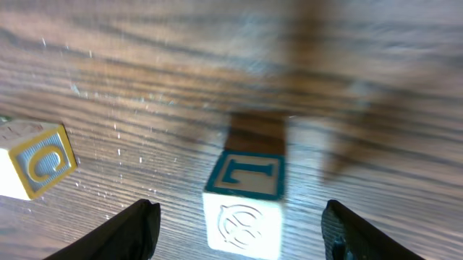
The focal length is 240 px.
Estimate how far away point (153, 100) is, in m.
0.108
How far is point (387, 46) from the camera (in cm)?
7.8
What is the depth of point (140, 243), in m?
0.083
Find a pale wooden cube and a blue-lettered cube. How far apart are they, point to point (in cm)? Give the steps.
Pale wooden cube: pixel (37, 162), depth ≈ 11.5 cm
Blue-lettered cube: pixel (243, 194), depth ≈ 8.2 cm
Gap in the image plane ≈ 10.0 cm
Depth gap = 11.5 - 8.2 = 3.3 cm
Distance = √(gap in the image plane² + depth gap²) = √(10.0² + 3.3²) = 10.5 cm
